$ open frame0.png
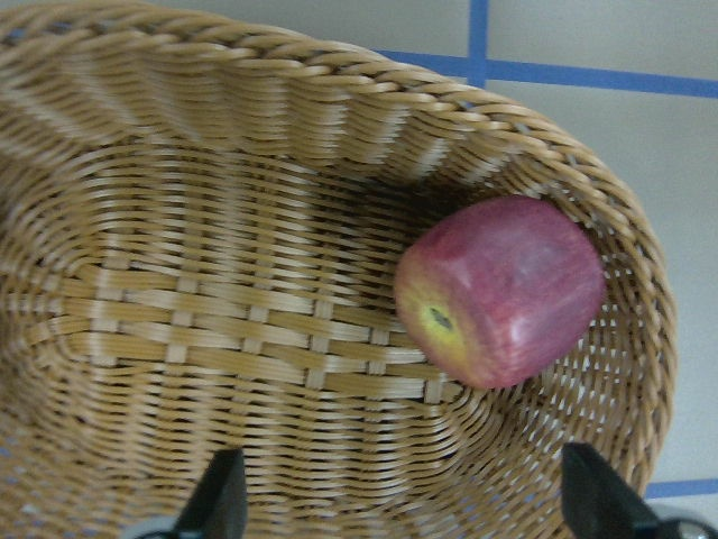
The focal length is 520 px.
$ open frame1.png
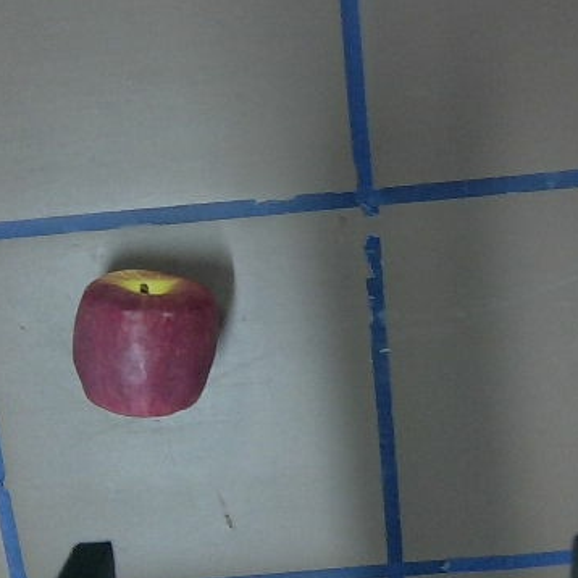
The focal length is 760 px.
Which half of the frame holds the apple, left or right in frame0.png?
right

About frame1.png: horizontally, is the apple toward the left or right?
left

